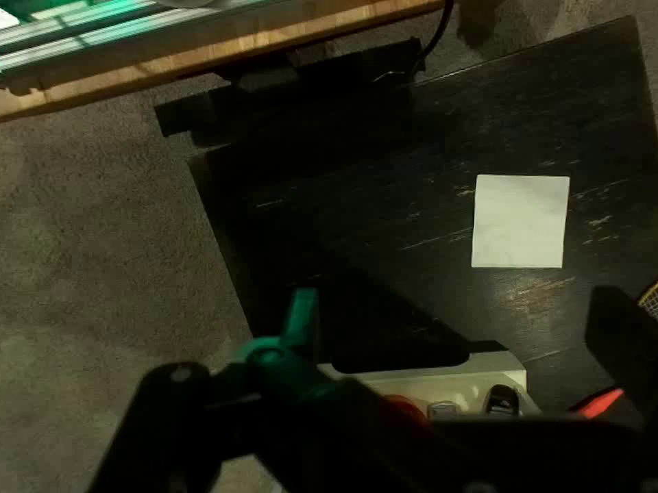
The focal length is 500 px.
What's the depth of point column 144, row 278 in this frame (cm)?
Point column 144, row 278 sits about 136.5 cm away.
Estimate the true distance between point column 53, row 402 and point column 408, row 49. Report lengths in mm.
roughly 1364 mm
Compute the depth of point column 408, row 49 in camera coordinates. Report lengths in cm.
Somewhere near 62.0 cm.
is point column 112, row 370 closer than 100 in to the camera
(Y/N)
Y
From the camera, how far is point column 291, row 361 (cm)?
That's 11.6 cm.
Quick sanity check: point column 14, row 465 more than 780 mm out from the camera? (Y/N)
Y
